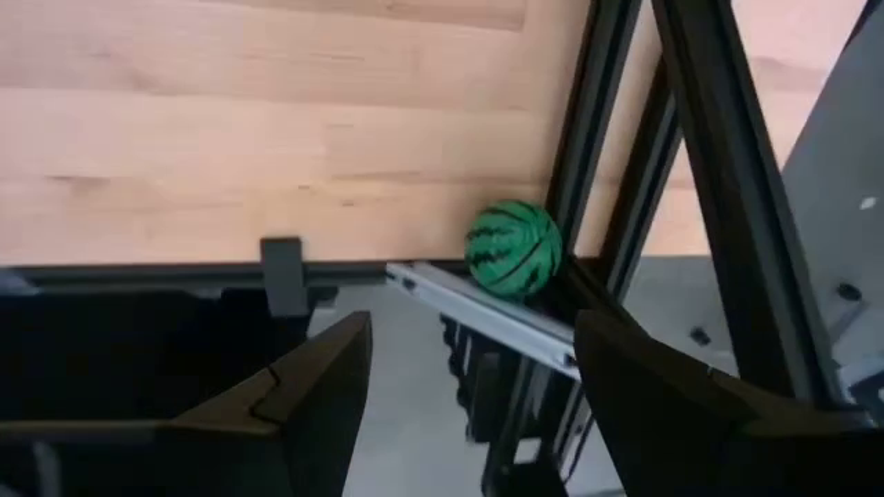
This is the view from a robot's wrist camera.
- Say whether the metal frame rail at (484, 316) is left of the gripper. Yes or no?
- No
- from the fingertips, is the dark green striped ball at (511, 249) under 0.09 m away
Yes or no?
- No
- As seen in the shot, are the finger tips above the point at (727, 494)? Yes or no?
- Yes
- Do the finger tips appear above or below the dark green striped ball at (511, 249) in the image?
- Below
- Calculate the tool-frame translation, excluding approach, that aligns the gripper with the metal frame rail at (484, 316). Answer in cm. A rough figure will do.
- 2 cm to the right, then 8 cm down
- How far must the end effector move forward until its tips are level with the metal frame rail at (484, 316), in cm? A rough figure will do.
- 15 cm
